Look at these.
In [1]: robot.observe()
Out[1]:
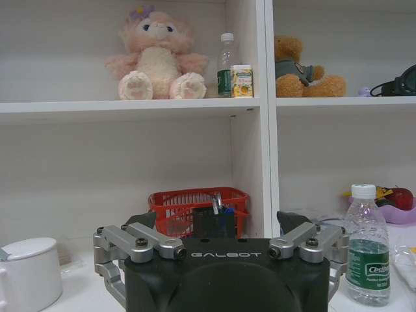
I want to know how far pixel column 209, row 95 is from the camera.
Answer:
It's about 72.9 cm away.
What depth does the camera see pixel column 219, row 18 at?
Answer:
Depth: 75.9 cm.
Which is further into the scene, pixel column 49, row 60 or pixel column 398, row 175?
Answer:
I think pixel column 398, row 175.
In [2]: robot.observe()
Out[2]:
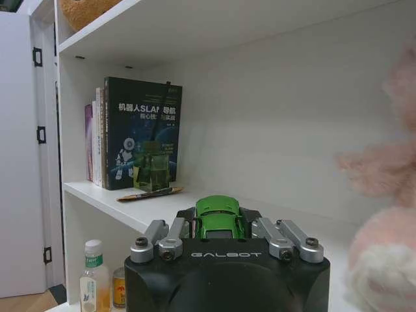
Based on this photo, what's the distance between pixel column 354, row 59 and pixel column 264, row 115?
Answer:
Around 17.4 cm.
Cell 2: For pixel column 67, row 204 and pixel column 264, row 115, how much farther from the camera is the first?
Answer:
Pixel column 67, row 204 is 18.3 cm farther back.
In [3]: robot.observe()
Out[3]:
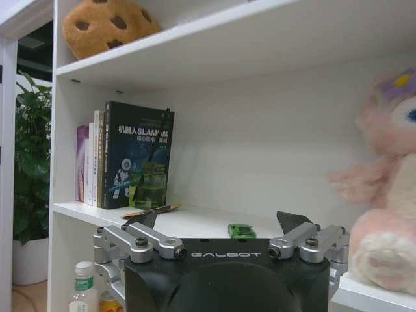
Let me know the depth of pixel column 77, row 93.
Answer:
Estimated at 69.8 cm.
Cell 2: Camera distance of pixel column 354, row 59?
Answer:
37.5 cm or so.
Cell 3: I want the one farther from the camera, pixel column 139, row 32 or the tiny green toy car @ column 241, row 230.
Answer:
Pixel column 139, row 32 is the more distant one.
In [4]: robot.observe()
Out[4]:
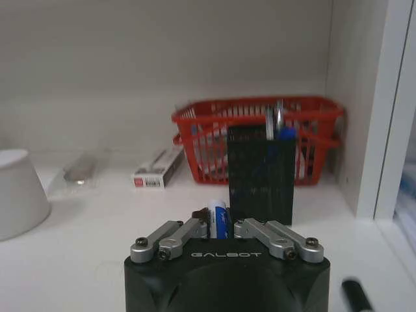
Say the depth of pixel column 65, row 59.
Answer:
Depth: 57.8 cm.
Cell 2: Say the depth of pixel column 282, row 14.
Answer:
38.4 cm.
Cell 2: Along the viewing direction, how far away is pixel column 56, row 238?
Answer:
208.1 cm.
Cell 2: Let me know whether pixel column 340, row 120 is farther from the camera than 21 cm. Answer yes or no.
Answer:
Yes.
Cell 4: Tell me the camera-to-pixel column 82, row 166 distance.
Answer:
Pixel column 82, row 166 sits about 50.9 cm away.
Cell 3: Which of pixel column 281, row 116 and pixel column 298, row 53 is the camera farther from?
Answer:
Pixel column 281, row 116 is further away.
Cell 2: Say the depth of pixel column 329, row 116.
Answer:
Roughly 40.7 cm from the viewpoint.
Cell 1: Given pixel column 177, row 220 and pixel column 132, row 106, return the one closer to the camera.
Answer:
Should be pixel column 132, row 106.
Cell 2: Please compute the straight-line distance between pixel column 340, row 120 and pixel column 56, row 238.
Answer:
I'd say 232.9 cm.
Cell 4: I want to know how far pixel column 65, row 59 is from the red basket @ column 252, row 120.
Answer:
~48.6 cm
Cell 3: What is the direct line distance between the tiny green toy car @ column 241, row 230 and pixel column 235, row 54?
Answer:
roughly 30.7 cm
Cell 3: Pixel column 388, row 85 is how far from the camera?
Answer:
37.3 cm or so.
